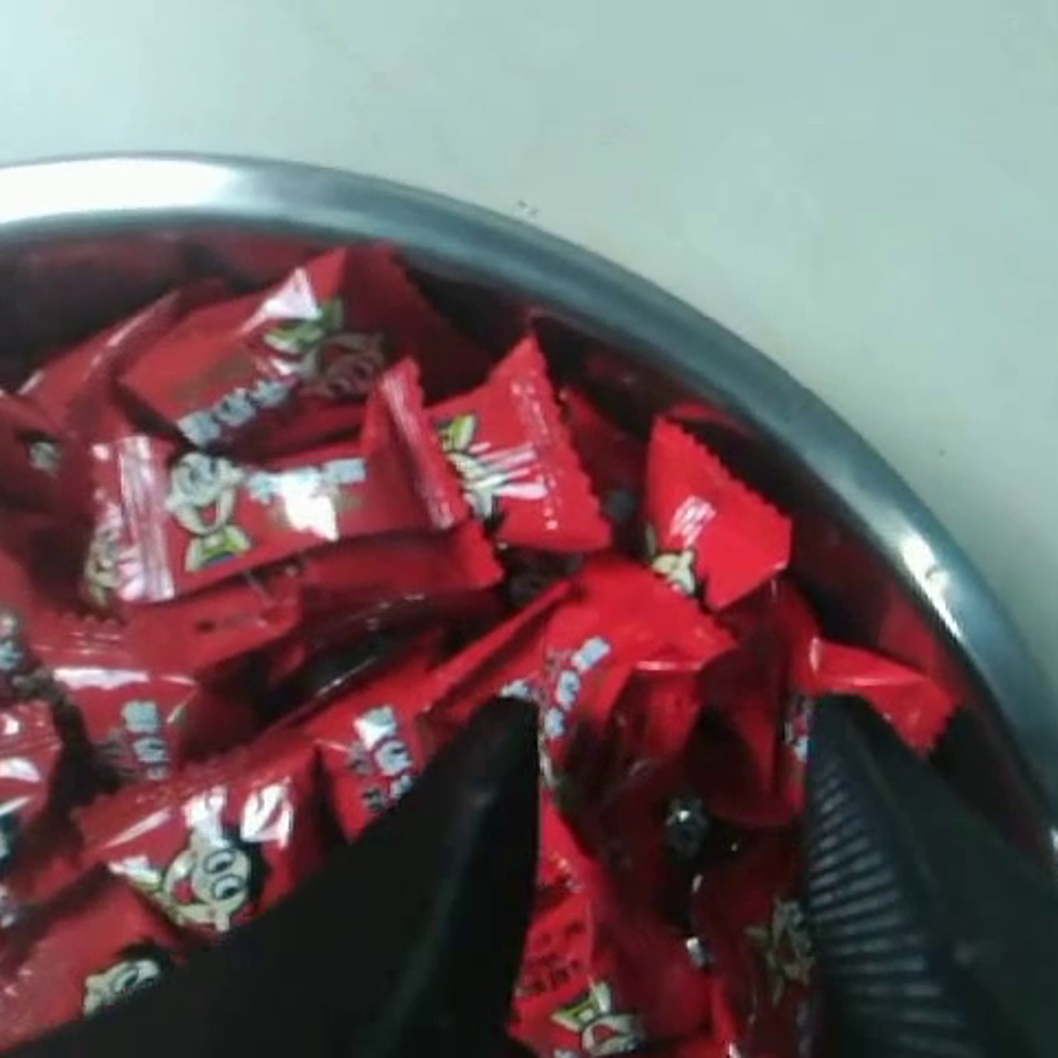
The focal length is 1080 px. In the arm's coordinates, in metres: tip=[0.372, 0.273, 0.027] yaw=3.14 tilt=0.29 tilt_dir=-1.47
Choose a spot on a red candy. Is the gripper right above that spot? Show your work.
Red candy: pixel (715, 538)
Going straight down, the gripper lands at: (676, 745)
Offset right in the picture: about 0.004 m
Offset up in the picture: about 0.024 m
Picture right, in the arm's axes = (cos(yaw), sin(yaw)) = (cos(3.14), sin(3.14)) = (-1.000, 0.002)
Picture up, in the arm's axes = (-sin(yaw), cos(yaw)) = (-0.002, -1.000)
Move = offset right * picture right + offset up * picture up = 0.004 * (-1.000, 0.002) + 0.024 * (-0.002, -1.000) = (-0.004, -0.024) m
New position = tip + move = (0.372, 0.273) + (-0.004, -0.024) = (0.368, 0.249) m
Distance to move = sqrt((-0.004)^2 + (-0.024)^2) = 0.024 m
Lined up (within 0.02 m)? 0.024 >= 0.02, so no
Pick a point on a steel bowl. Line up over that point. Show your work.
Steel bowl: pixel (89, 236)
Going straight down, the gripper lands at: (676, 745)
Offset right in the picture: about -0.069 m
Offset up in the picture: about 0.058 m
Picture right, in the arm's axes = (cos(yaw), sin(yaw)) = (cos(3.14), sin(3.14)) = (-1.000, 0.002)
Picture up, in the arm's axes = (-sin(yaw), cos(yaw)) = (-0.002, -1.000)
Move = offset right * picture right + offset up * picture up = -0.069 * (-1.000, 0.002) + 0.058 * (-0.002, -1.000) = (0.069, -0.058) m
New position = tip + move = (0.372, 0.273) + (0.069, -0.058) = (0.441, 0.215) m
Distance to move = sqrt(0.069^2 + (-0.058)^2) = 0.090 m
Lined up already (within 0.02 m)? 0.090 >= 0.02, so no
